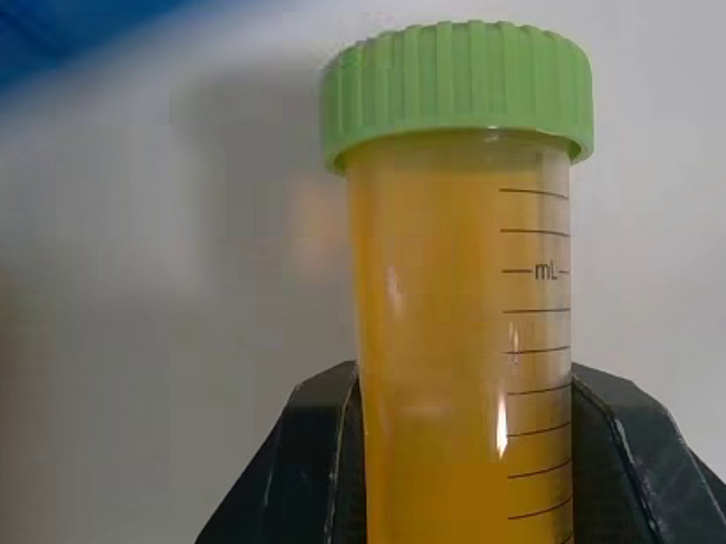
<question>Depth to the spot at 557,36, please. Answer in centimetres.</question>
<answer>The spot at 557,36 sits about 8.1 cm away.</answer>
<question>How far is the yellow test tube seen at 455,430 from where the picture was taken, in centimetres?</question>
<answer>About 7.8 cm.</answer>
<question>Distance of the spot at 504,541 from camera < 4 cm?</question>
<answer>no</answer>
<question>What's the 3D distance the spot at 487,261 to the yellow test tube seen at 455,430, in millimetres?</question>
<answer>I get 19 mm.</answer>
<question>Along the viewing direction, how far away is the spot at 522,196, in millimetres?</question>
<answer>Roughly 80 mm from the viewpoint.</answer>
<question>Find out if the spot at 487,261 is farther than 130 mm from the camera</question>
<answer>no</answer>
